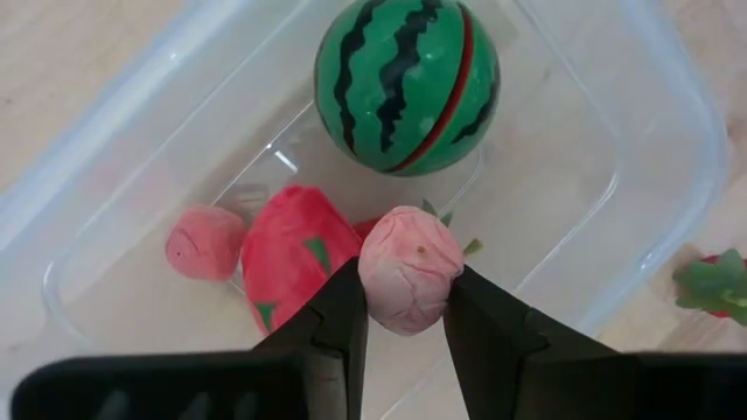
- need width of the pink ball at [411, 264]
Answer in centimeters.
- Approximately 2 cm.
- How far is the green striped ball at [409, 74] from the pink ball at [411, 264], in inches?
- They're about 2 in apart.
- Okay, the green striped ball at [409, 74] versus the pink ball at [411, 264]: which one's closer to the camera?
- It looks like the pink ball is nearer.
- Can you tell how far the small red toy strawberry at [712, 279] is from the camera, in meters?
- Around 0.19 m.
